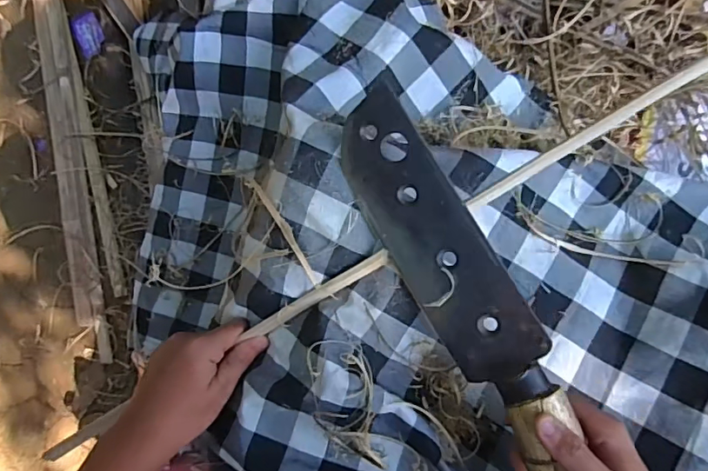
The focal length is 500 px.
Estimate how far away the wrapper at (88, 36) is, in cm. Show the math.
Endpoints: (81, 12), (95, 57)
Real size ≈ 9.7 cm
Size in the image = √((95 − 81)² + (57 − 12)²) = 47 px
Distance from the camera = focal length × real size ÷ size in the image = 500 × 9.7 ÷ 47 = 103.2 cm
